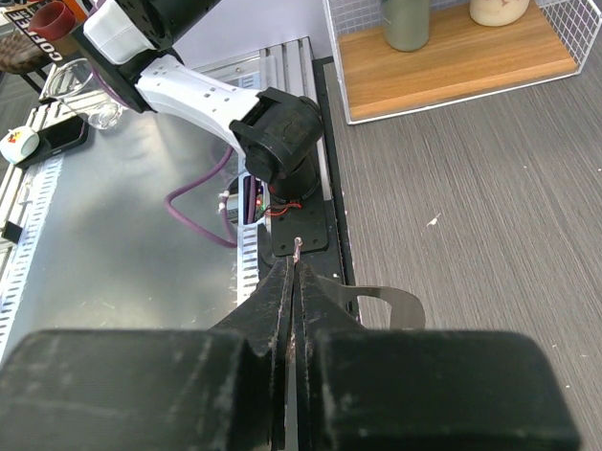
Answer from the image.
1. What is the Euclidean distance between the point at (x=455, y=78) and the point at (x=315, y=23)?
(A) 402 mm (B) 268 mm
(B) 268 mm
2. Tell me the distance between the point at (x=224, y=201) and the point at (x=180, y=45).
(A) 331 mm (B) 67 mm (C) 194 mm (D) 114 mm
(A) 331 mm
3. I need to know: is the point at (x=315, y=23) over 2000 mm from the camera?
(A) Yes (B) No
(B) No
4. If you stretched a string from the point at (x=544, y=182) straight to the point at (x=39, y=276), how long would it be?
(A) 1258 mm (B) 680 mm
(B) 680 mm
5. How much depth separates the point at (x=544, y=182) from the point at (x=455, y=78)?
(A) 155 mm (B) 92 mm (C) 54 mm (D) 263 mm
(B) 92 mm
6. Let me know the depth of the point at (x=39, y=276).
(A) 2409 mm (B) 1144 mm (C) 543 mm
(C) 543 mm
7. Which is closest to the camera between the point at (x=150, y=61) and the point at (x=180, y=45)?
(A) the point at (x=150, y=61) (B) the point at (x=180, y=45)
(A) the point at (x=150, y=61)
